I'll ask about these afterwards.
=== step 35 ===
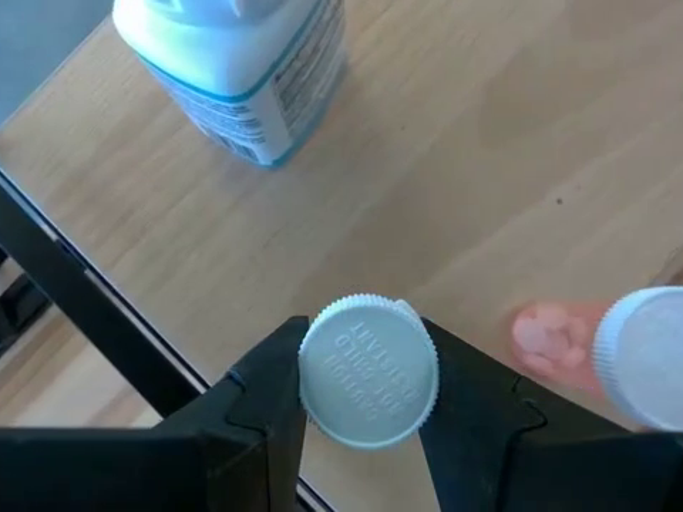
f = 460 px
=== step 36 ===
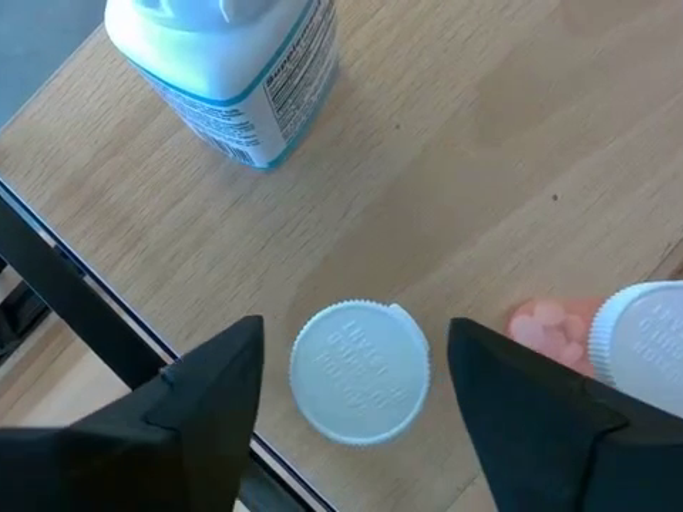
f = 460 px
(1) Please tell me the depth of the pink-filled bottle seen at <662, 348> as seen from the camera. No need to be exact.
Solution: Approx. 82 mm.
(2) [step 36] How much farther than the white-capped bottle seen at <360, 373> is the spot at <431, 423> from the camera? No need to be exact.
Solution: Approx. 58 mm.
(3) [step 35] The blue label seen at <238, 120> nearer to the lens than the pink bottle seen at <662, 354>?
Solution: No.
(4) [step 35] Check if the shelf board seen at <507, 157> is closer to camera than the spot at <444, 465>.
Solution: No.
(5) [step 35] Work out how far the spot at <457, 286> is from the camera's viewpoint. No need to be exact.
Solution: Approx. 148 mm.
